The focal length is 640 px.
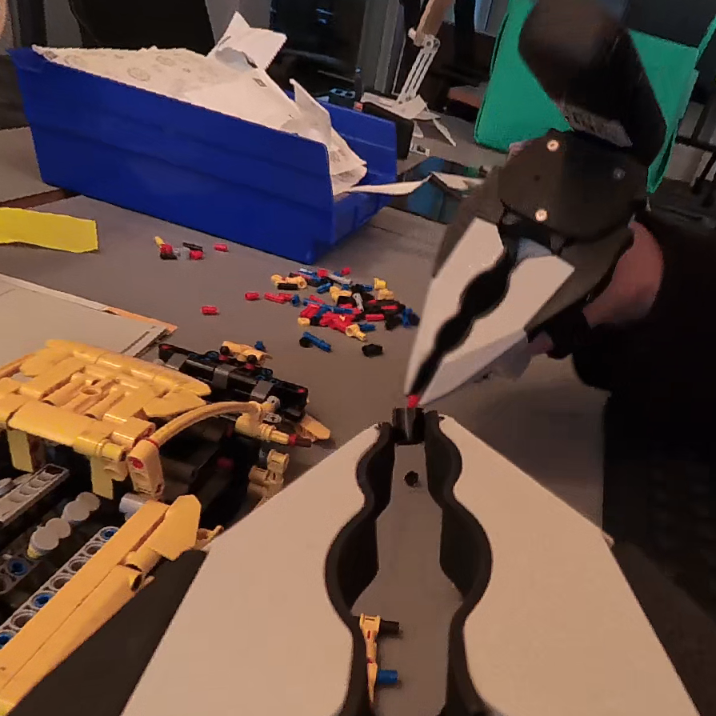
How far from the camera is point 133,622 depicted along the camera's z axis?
0.263 ft

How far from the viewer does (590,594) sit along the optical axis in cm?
8.0

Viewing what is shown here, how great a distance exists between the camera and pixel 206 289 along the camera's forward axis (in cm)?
52.3

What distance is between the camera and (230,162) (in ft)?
1.940

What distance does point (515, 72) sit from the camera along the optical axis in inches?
55.73

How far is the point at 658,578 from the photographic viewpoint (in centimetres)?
8.2

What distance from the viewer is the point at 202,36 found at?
1.683m

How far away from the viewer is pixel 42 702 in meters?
0.069
